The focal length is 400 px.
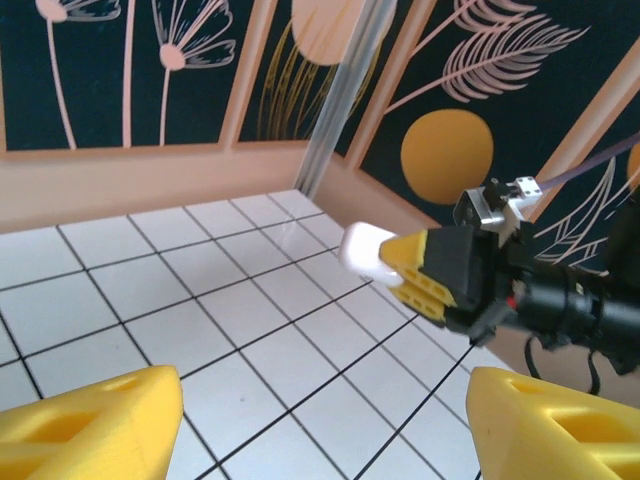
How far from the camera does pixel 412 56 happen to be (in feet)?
2.425

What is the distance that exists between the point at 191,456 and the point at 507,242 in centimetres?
34.3

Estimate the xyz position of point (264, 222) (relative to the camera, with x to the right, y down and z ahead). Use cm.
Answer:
(-10.2, -3.8, 75.3)

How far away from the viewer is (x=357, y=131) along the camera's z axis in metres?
0.849

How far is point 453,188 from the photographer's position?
2.449 feet

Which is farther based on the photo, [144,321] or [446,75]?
[446,75]

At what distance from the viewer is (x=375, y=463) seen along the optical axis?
442mm

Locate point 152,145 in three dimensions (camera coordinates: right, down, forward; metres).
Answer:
(-0.252, -0.147, 0.600)

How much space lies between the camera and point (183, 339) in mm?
480

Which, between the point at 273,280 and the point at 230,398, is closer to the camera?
the point at 230,398

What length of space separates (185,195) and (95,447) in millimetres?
692

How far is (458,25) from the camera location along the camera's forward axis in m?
0.678

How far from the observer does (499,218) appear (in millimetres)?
329

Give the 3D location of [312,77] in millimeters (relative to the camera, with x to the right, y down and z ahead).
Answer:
(-11, -319, 763)

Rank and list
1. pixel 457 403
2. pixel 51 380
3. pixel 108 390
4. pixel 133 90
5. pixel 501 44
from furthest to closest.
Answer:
pixel 501 44 → pixel 457 403 → pixel 133 90 → pixel 51 380 → pixel 108 390

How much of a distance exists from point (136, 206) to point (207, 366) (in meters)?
0.322

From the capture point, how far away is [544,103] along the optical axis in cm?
62.5

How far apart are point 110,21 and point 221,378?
1.433 feet

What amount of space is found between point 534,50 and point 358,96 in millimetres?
331

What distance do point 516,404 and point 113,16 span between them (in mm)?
557

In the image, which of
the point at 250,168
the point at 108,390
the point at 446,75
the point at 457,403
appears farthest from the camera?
the point at 250,168

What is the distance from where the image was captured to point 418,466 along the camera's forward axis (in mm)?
460
